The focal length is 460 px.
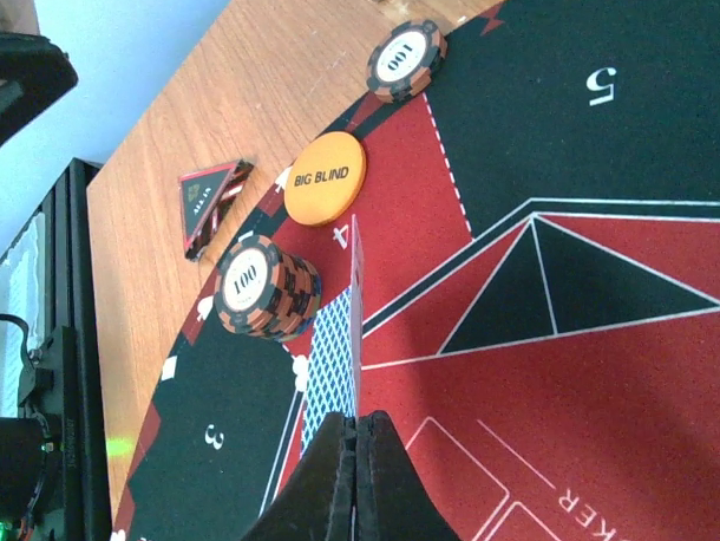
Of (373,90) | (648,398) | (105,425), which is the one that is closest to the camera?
(648,398)

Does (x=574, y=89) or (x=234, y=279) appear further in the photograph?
(x=234, y=279)

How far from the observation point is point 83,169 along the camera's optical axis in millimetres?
471

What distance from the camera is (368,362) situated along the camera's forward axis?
0.596 ft

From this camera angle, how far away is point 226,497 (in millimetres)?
205

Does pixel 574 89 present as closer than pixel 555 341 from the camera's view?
No

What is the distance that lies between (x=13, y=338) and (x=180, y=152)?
25.3cm

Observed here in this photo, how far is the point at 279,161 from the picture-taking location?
0.849 ft

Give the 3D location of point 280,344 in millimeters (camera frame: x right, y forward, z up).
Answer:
(-37, 213, -34)

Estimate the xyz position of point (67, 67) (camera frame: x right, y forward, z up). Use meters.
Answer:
(-0.089, 0.138, 0.062)

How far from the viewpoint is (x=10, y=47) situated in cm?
12.6

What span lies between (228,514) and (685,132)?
22.4cm

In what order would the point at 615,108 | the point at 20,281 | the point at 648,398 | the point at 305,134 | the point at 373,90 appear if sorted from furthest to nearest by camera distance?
the point at 20,281, the point at 305,134, the point at 373,90, the point at 615,108, the point at 648,398

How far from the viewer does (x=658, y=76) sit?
0.15m

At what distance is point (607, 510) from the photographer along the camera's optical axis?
0.12 m

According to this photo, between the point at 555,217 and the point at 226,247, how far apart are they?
0.592 ft

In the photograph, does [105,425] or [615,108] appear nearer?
[615,108]

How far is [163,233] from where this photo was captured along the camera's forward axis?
0.31m

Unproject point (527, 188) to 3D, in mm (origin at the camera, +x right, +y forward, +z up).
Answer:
(59, 163, 29)

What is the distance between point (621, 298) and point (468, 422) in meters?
0.06

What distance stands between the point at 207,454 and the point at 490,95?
20.5cm

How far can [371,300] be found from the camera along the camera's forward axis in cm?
19.0

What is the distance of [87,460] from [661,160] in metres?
0.33
